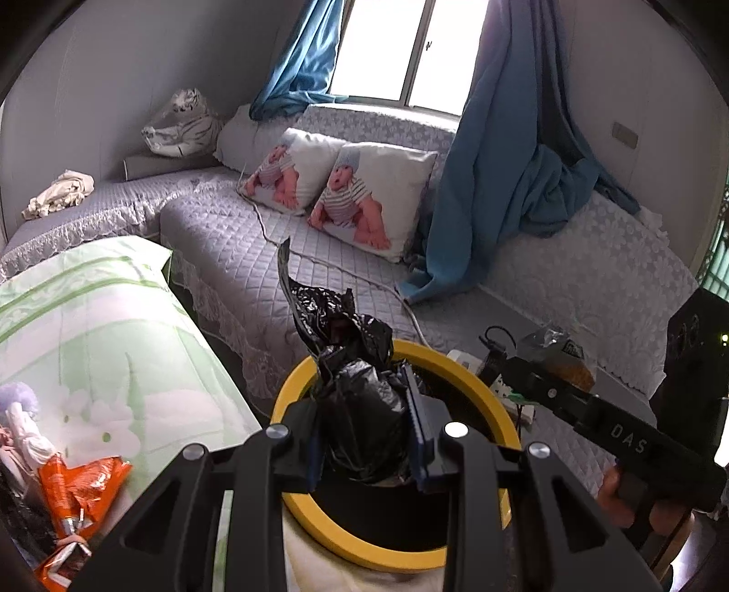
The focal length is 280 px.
point [360, 83] vs the crumpled black plastic bag at [360, 410] nearer ... the crumpled black plastic bag at [360, 410]
the bin at [319, 524] z-depth ... 157 millimetres
point [225, 115] distance from viewpoint ... 1508 millimetres
range to point [190, 392] ... 220 millimetres
depth to point [464, 176] ... 750 millimetres
estimated 3D distance, point [145, 168] to point [360, 83] ... 1498 millimetres
measured depth of point [145, 168] ... 1196 millimetres
